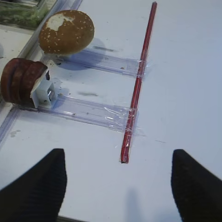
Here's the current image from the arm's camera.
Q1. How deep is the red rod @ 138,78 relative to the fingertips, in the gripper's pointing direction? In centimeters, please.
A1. Approximately 27.5 centimeters

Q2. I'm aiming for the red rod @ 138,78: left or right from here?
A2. Right

